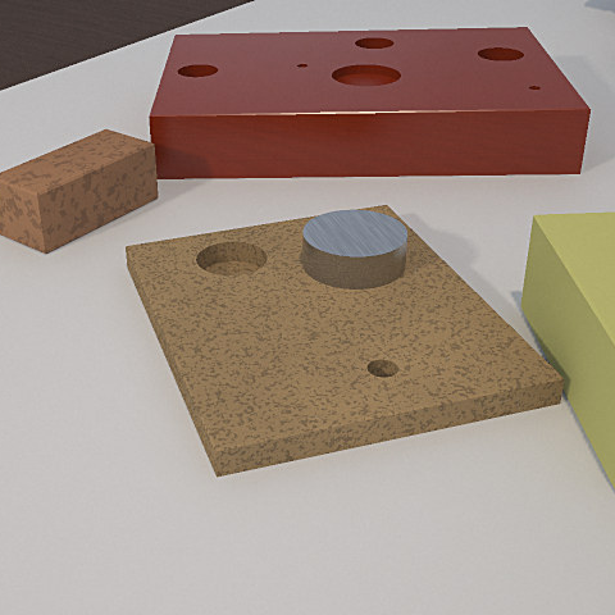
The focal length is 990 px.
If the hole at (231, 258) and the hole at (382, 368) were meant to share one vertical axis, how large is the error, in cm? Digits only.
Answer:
8.4
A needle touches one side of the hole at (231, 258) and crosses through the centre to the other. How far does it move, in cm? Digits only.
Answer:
2.6
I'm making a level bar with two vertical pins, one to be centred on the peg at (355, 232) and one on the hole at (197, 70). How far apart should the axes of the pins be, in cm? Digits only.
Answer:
17.0
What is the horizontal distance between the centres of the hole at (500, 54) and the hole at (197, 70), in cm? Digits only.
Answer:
14.7
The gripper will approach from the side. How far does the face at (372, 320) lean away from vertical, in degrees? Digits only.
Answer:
90
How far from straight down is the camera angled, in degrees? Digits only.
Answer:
59
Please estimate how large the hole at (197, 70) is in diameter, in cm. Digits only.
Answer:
2.0
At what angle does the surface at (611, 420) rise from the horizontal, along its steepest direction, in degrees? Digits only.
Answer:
90
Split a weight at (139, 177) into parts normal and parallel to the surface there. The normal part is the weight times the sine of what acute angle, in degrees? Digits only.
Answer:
0
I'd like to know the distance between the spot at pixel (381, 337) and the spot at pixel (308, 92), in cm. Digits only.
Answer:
17.2
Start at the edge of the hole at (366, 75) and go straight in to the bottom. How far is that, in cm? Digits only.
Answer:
0.5
